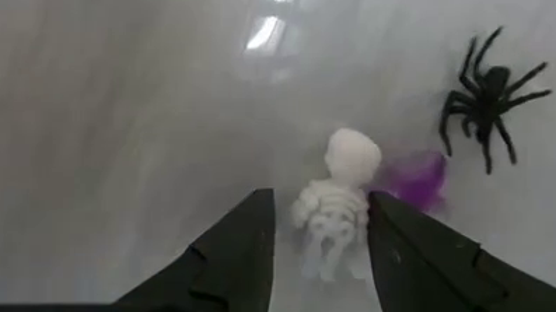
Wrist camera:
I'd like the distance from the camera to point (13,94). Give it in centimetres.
Roughly 8.9 cm from the viewpoint.
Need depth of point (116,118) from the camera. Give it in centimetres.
Maybe 9.5 cm.
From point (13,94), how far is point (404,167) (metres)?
It comes to 0.089 m.
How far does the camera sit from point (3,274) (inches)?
3.9 in, roughly.
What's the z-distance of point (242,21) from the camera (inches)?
Its depth is about 3.8 in.
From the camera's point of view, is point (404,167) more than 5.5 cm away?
Yes.
